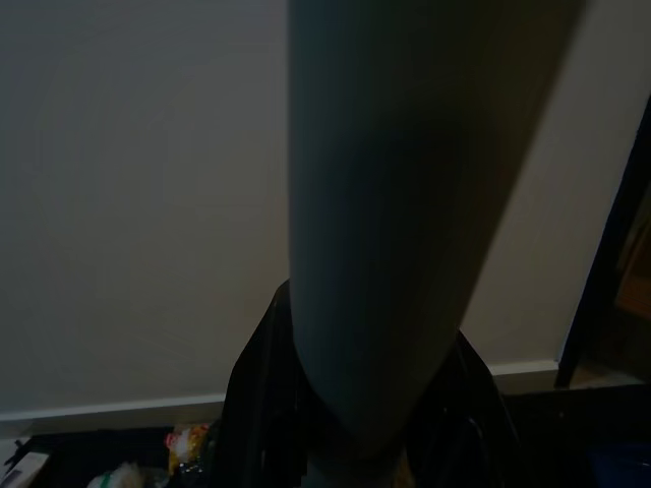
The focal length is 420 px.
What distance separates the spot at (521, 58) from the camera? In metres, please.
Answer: 0.047 metres
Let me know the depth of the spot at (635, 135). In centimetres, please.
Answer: 47.9 centimetres
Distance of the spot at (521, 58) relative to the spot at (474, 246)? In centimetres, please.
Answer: 2.6 centimetres
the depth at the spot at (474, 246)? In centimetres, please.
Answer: 6.0 centimetres
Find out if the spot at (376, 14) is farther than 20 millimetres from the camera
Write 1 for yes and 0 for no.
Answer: 1
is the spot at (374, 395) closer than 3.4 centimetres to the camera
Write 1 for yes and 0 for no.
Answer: 0
